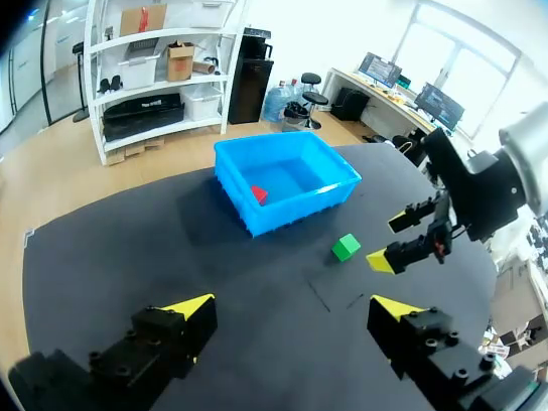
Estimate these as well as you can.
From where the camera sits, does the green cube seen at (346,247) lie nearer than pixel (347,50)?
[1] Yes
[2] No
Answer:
1
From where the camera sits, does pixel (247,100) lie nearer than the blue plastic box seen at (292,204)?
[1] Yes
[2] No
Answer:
2
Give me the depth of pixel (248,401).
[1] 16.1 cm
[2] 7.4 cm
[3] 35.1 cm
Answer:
1
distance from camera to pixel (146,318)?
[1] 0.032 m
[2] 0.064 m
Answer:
2
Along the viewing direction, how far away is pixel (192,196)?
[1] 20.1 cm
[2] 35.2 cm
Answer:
2
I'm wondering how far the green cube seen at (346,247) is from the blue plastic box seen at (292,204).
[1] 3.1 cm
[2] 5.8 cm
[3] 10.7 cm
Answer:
3
